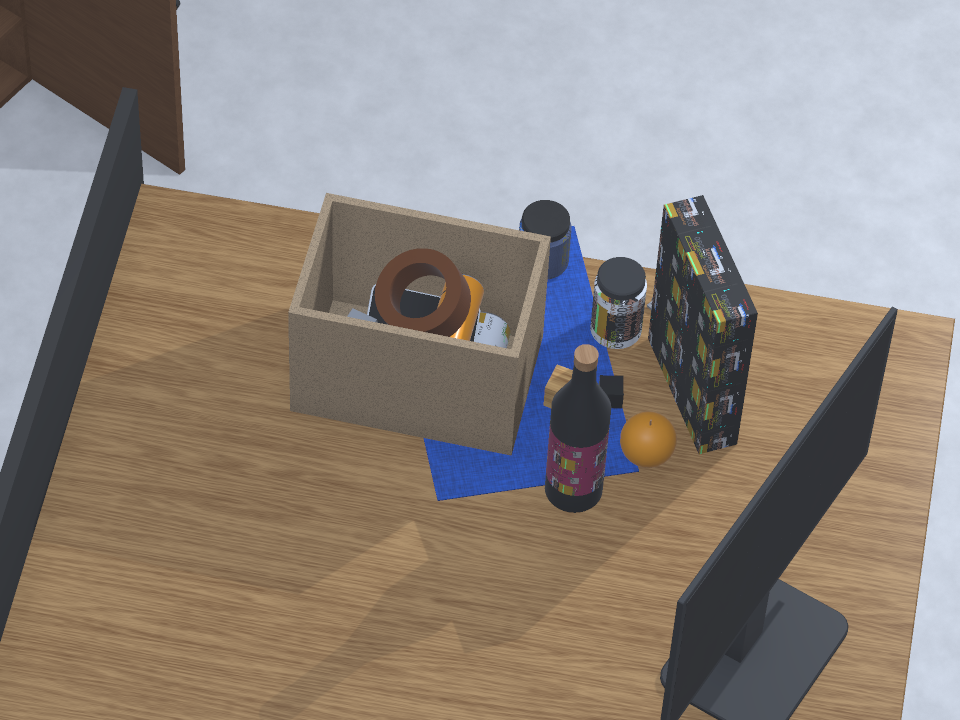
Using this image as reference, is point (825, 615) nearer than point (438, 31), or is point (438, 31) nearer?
point (825, 615)

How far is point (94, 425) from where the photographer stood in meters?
4.762

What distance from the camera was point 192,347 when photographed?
15.880 feet

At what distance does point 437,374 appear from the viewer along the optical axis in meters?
4.641

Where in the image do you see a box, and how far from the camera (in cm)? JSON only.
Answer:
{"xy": [701, 324], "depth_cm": 459.9}

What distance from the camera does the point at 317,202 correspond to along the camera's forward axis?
5.848 m

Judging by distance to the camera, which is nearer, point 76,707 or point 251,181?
point 76,707

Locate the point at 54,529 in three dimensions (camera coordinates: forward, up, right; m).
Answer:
(4.665, -0.219, -0.549)

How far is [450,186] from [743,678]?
153.4 centimetres

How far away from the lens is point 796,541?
14.648ft

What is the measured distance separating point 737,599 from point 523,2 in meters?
2.010

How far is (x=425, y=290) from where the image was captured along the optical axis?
4823 mm

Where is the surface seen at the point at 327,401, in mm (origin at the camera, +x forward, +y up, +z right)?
(4746, -54, -200)

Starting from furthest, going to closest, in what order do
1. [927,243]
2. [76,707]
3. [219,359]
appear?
[927,243]
[219,359]
[76,707]

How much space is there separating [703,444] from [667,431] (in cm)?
6.7

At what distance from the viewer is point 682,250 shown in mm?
4601

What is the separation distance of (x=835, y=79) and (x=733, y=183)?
0.948 ft

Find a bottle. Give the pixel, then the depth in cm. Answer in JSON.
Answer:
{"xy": [578, 437], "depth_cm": 456.3}

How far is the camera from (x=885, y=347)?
172.48 inches
